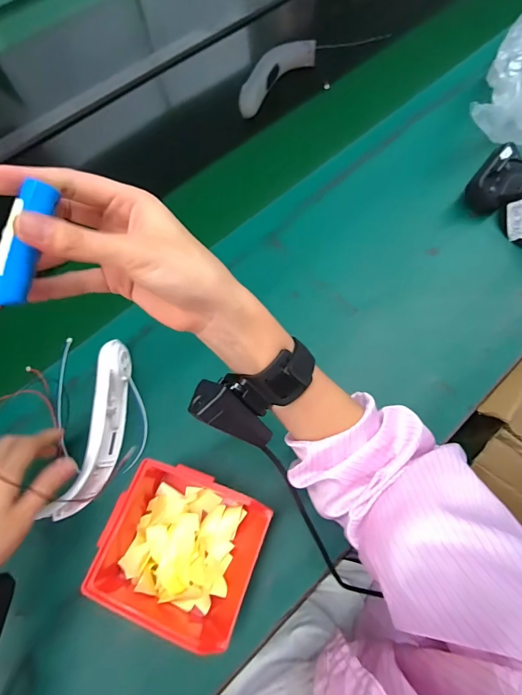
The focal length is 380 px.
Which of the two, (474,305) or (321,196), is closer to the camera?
(474,305)

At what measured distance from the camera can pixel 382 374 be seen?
0.50 metres

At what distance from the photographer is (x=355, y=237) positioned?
0.57 metres

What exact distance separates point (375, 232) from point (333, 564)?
0.44m

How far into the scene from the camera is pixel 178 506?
0.41m

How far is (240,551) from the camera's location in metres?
0.38

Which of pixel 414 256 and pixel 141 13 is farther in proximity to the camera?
pixel 141 13

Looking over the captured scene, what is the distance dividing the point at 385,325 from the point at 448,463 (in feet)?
0.81

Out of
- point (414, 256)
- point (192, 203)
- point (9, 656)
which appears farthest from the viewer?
point (192, 203)

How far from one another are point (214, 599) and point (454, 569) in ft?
0.77

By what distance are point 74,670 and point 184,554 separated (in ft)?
0.54

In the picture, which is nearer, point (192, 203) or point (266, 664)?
point (266, 664)

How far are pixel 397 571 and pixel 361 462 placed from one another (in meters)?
0.08

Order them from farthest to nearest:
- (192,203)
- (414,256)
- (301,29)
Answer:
1. (301,29)
2. (192,203)
3. (414,256)

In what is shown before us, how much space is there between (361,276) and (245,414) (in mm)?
333

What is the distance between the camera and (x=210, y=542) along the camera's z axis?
1.274 feet

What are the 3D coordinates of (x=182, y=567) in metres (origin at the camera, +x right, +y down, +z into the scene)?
(-0.074, 0.209, 0.365)

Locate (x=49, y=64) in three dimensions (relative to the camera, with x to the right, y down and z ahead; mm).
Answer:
(-798, -1071, 1454)

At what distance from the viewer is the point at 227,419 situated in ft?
0.96

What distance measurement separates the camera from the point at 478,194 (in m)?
0.53

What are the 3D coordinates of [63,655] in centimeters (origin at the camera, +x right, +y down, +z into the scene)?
(-19.4, 30.2, 37.7)

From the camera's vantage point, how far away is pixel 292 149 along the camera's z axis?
2.352ft

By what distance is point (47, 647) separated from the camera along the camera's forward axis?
1.229 ft
